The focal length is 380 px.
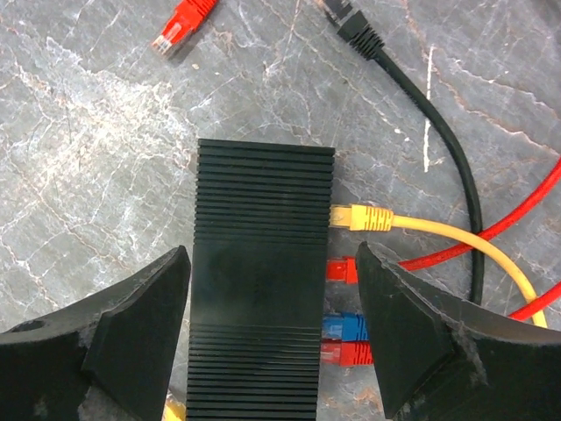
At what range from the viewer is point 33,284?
0.662 ft

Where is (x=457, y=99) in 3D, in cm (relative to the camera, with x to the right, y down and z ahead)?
(9.9, -6.2, 21.1)

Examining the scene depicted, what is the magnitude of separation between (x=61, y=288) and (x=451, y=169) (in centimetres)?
22.5

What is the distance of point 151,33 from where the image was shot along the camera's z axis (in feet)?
0.65

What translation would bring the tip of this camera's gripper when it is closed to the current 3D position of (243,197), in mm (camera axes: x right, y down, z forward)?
(-15, -23, 31)

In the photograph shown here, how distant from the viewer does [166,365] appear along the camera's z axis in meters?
0.12

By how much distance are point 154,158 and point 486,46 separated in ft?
0.63

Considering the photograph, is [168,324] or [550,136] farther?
[550,136]

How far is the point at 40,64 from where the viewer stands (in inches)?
7.68

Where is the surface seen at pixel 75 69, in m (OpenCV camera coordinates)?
(-0.107, -0.074, 0.197)

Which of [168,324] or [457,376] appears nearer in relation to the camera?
[457,376]

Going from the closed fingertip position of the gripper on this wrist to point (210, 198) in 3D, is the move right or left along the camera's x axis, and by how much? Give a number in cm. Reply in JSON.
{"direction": "left", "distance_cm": 3.0}

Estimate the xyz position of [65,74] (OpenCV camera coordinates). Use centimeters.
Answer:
(-11.3, -7.1, 19.6)

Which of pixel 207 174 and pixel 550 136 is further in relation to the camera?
pixel 550 136

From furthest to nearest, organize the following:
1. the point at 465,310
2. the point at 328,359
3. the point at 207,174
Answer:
1. the point at 328,359
2. the point at 207,174
3. the point at 465,310

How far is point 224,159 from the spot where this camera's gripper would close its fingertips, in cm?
5.5

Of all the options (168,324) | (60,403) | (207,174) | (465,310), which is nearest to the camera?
(60,403)

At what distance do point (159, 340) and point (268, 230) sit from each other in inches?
3.32

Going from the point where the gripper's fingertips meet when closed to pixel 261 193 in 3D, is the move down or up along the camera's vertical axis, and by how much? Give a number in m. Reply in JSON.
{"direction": "up", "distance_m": 0.025}

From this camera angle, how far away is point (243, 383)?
185 millimetres

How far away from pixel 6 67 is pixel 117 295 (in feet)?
0.56

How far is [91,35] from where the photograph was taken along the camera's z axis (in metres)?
0.20

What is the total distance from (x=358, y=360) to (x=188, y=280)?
10.9 cm

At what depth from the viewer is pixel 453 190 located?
0.21m

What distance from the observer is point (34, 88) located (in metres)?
0.20

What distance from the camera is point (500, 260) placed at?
0.20 meters

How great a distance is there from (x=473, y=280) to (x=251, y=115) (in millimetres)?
156
